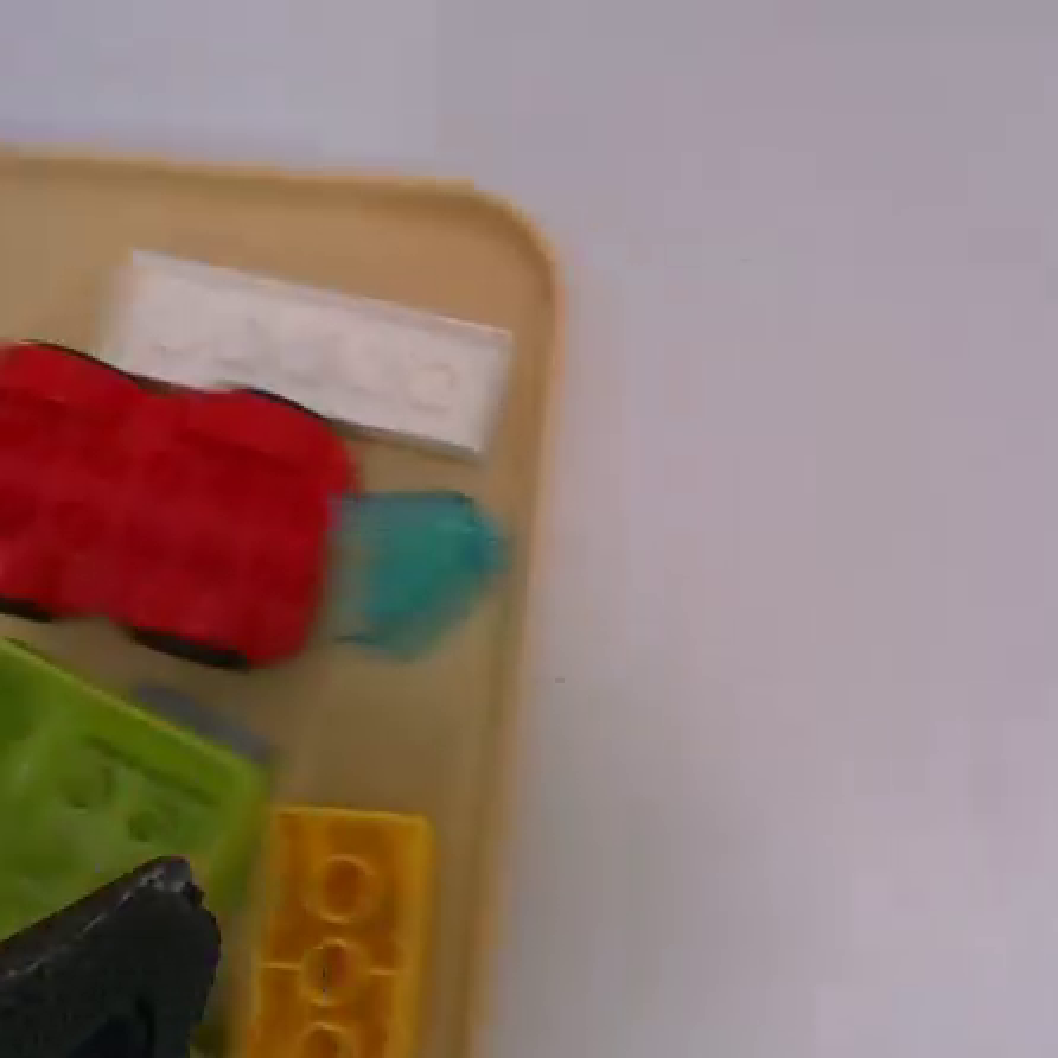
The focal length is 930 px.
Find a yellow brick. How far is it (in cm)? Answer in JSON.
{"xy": [335, 973], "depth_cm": 18.6}
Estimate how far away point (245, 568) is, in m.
0.201
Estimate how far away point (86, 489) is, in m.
0.198
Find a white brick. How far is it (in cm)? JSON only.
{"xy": [309, 349], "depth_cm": 22.3}
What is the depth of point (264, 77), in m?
0.257
